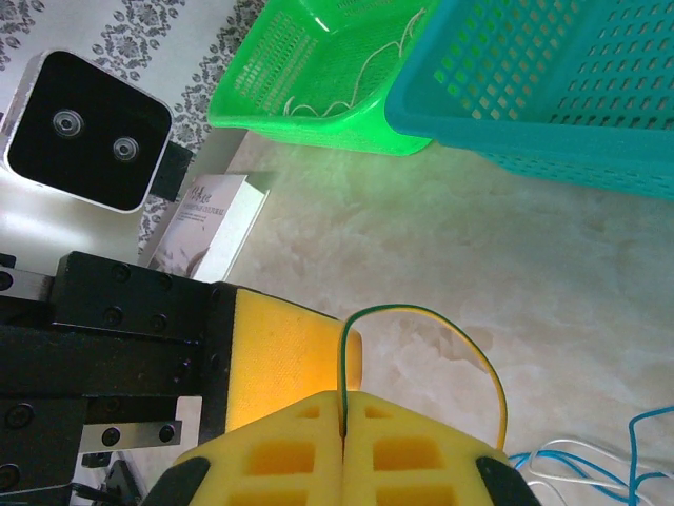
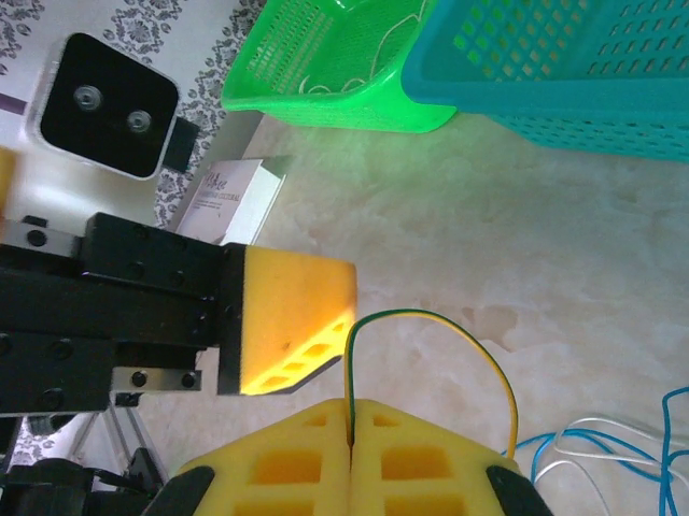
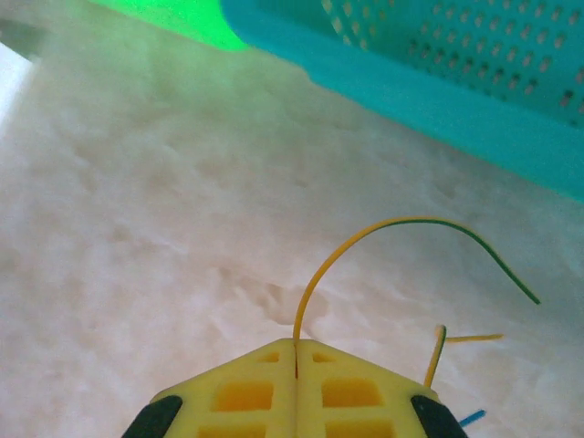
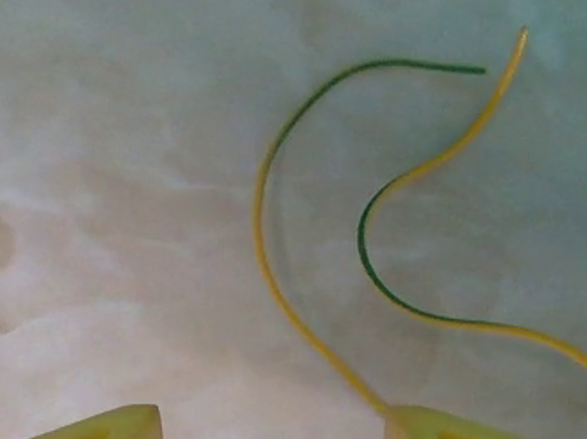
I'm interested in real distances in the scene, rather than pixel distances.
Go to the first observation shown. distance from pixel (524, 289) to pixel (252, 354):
20 centimetres
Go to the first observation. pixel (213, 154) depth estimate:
73 centimetres
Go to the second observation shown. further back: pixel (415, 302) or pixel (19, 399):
pixel (415, 302)
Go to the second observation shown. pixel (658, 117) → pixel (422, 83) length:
13 centimetres
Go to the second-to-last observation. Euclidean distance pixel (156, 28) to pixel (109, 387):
29 centimetres
